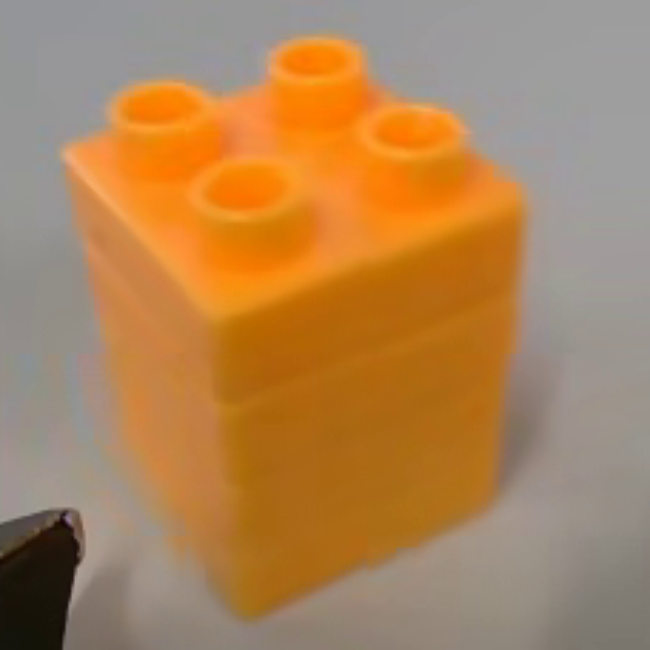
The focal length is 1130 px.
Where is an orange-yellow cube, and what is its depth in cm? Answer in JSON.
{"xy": [300, 240], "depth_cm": 9.3}
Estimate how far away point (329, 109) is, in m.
0.105
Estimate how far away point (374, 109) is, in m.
0.108
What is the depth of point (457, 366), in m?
0.107
